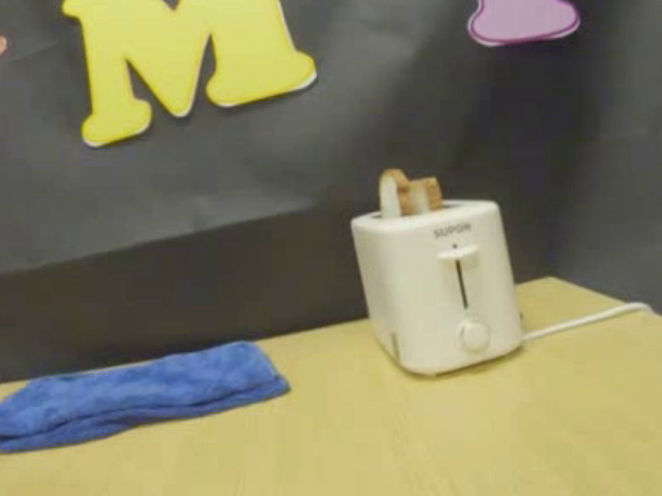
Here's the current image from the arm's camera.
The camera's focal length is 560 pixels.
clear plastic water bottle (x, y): No clear plastic water bottle in this image
